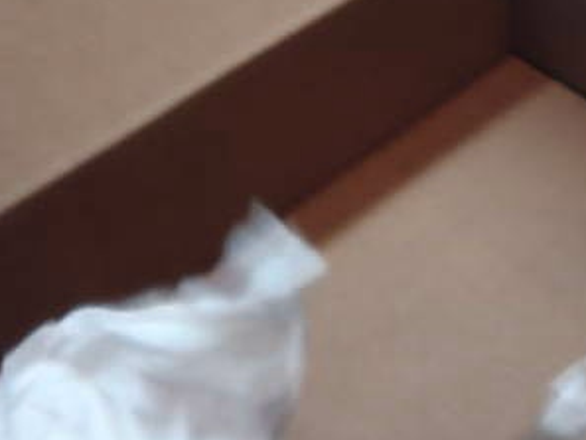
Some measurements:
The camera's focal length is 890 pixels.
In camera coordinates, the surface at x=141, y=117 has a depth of 229 millimetres.
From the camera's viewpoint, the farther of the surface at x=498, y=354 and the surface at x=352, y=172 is the surface at x=352, y=172.
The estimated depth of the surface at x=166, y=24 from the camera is 250 millimetres.
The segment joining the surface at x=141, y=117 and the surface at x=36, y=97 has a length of 32 millimetres.
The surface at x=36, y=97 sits 242 millimetres from the camera.
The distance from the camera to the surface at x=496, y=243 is 255 millimetres.
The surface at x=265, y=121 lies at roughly 249 millimetres from the camera.
